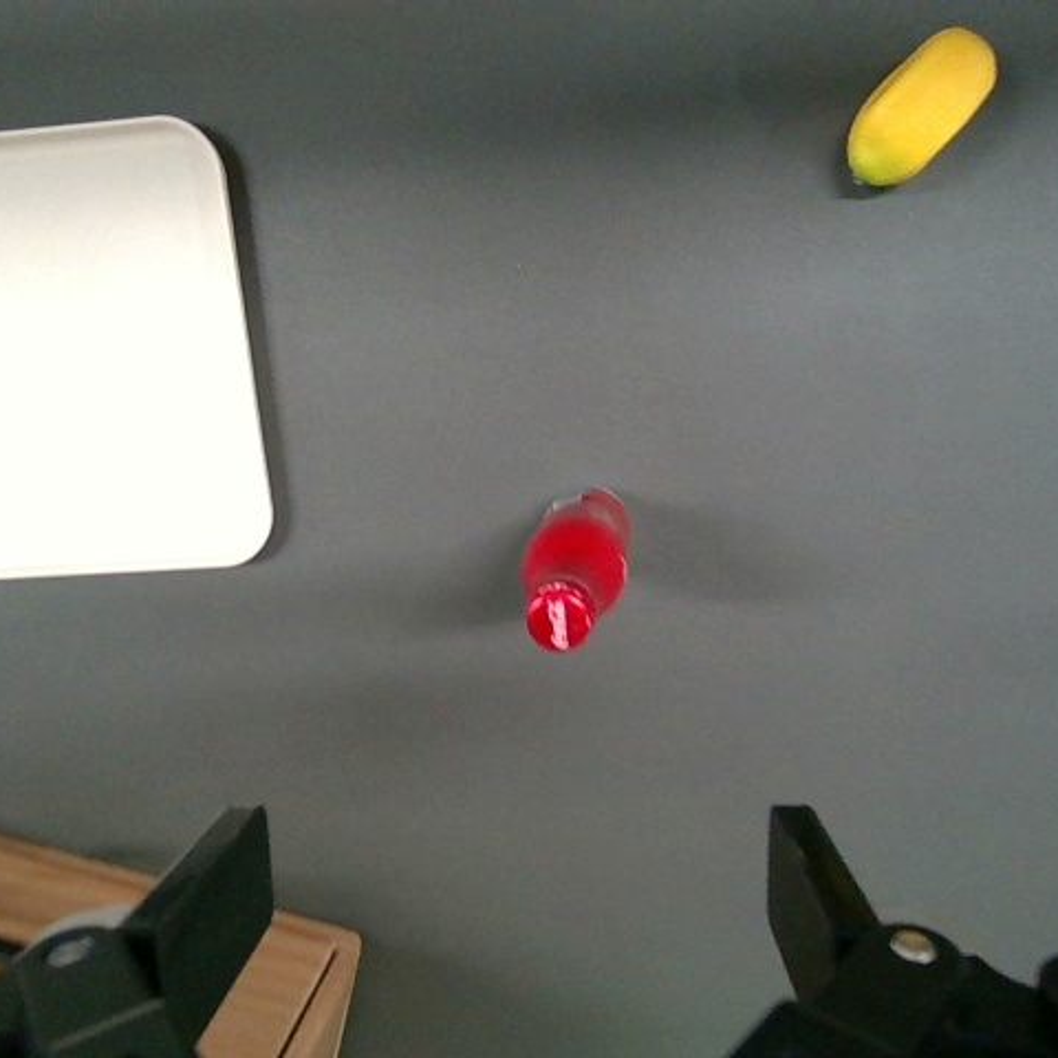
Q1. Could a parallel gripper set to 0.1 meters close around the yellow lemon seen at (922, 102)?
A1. Yes

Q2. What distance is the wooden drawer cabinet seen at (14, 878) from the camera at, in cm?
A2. I'd estimate 56.0 centimeters.

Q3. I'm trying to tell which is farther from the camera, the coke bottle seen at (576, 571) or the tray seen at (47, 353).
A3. The tray, it's more distant.

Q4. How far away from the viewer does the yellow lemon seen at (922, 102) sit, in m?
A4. Approximately 0.422 meters.

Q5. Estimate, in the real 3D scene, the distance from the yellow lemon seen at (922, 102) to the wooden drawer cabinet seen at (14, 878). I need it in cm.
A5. It comes to 71.9 centimeters.

